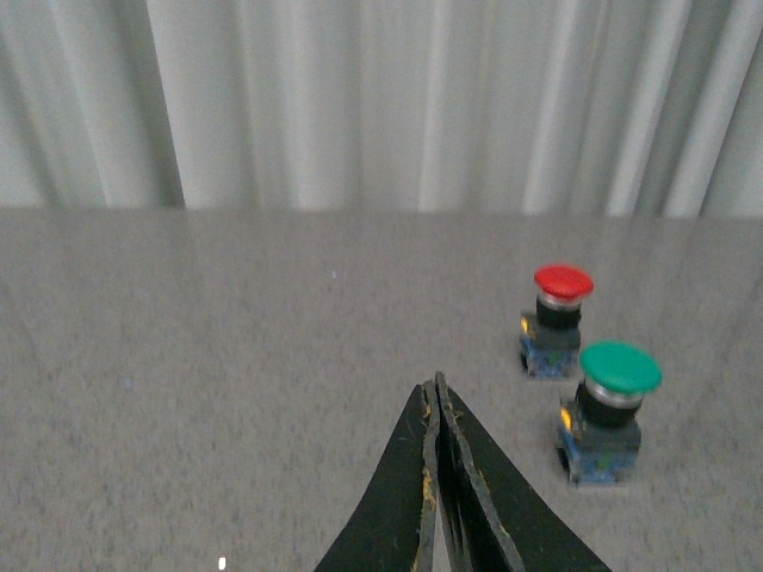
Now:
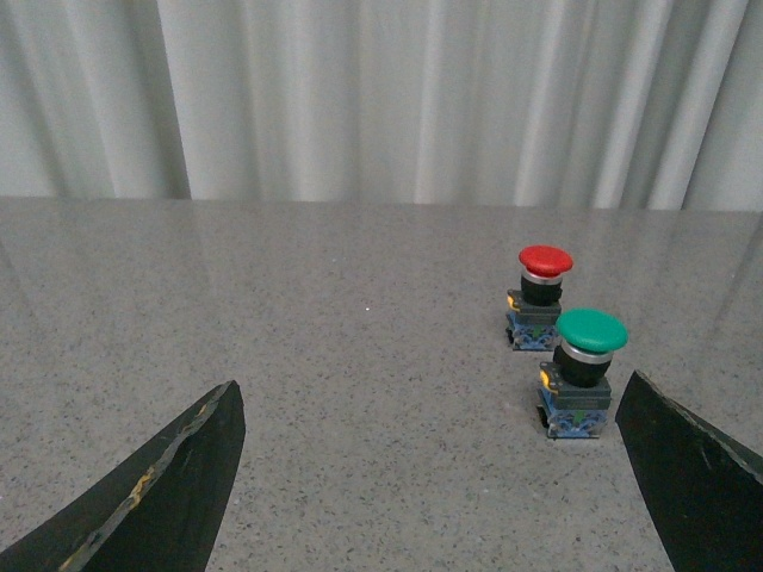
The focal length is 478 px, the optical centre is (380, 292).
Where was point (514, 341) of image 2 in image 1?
[528, 368]
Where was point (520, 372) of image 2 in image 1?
[536, 404]
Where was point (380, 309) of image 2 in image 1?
[383, 331]
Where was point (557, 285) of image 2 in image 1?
[576, 311]
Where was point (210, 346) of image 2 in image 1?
[199, 375]
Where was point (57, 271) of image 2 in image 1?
[41, 288]
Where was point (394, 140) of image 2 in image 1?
[396, 144]
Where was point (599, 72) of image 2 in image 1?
[612, 72]
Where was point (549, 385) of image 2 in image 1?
[571, 429]
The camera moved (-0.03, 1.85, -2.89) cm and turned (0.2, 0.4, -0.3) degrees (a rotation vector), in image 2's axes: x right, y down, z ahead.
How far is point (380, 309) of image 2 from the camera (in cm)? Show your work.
Match in image 1: (383, 331)
Lens distortion: small
With the camera's turn undone = (383, 331) rotated by (-0.2, -0.4, 0.3) degrees = (379, 333)
Parallax in y = 333 − 309 = 24 px
Pixels from centre = 333 − 292 = 41 px
Depth = (focal length × move down − pixels from centre × move ahead) / parallax = (478 × 1.85 − 41 × (-2.89)) / 24 = (884.3 − (-118.49)) / 24 = 1002.79 / 24 = 41.8 cm
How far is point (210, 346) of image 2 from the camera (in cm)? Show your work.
Match in image 1: (199, 375)
Lens distortion: small
With the camera's turn undone = (199, 375) rotated by (-0.2, -0.4, 0.3) degrees = (195, 376)
Parallax in y = 376 − 346 = 30 px
Pixels from centre = 376 − 292 = 84 px
Depth = (focal length × move down − pixels from centre × move ahead) / parallax = (478 × 1.85 − 84 × (-2.89)) / 30 = (884.3 − (-242.76)) / 30 = 1127.06 / 30 = 37.6 cm
